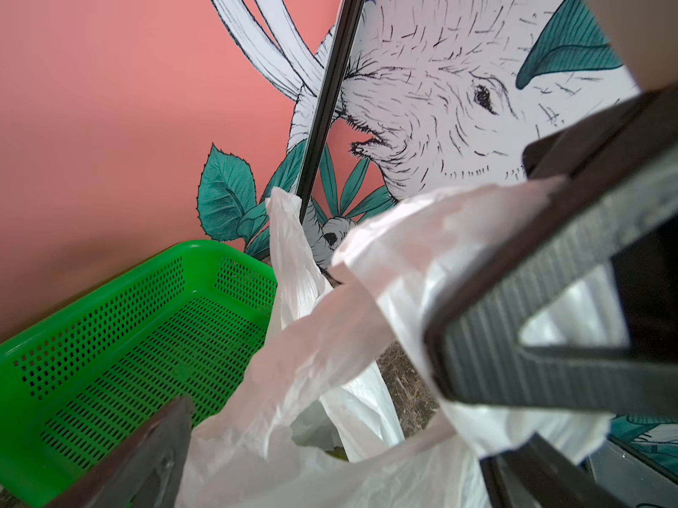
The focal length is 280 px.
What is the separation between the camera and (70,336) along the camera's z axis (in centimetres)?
35.3

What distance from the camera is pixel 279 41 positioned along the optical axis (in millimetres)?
508

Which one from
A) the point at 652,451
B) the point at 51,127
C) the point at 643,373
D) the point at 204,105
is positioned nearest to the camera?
the point at 643,373

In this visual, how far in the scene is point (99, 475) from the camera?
2.49 inches

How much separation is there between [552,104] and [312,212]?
567mm

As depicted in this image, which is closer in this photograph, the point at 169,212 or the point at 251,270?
the point at 169,212

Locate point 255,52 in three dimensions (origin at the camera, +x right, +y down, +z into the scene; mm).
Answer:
(-144, -324, 476)

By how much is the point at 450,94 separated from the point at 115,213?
24.35 inches

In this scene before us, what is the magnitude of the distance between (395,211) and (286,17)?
58.9 cm

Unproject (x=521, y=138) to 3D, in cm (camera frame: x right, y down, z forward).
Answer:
(33.5, -20.0, 53.4)

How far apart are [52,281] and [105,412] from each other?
0.18 meters

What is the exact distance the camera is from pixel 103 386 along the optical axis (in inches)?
15.06

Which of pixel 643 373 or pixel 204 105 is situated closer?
pixel 643 373

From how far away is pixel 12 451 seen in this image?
0.817 feet

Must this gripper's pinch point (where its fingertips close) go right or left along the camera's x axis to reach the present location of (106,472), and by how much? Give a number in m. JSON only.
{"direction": "left", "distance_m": 0.049}

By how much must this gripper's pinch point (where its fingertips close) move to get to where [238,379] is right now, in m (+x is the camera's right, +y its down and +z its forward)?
(-0.159, 0.140, 0.362)

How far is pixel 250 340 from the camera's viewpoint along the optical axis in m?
0.52

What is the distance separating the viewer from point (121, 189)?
38.9 centimetres

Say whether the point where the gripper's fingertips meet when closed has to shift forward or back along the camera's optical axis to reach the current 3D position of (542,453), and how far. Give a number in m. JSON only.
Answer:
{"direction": "back", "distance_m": 0.027}

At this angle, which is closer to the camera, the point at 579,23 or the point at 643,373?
the point at 643,373

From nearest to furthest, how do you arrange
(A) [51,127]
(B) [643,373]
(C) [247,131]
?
(B) [643,373] < (A) [51,127] < (C) [247,131]

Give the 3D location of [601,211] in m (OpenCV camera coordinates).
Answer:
(0.044, -0.007, 0.049)

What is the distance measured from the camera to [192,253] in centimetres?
52.5

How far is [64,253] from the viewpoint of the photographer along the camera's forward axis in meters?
0.36

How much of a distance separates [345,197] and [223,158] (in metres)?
0.33

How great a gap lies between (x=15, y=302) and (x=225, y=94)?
1.290ft

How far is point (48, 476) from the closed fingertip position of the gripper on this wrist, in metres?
0.34
